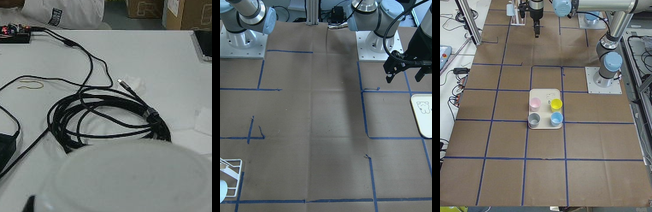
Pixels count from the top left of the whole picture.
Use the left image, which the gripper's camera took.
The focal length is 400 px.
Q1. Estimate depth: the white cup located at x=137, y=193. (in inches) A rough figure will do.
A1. 4 in

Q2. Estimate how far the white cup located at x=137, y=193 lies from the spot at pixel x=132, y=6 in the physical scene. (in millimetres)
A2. 3023 mm

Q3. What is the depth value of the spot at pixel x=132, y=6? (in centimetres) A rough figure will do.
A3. 302 cm

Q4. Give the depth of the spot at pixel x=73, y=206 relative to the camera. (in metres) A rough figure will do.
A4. 0.11 m

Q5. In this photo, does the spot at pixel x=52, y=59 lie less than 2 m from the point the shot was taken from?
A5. yes

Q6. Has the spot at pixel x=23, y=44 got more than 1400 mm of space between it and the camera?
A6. no

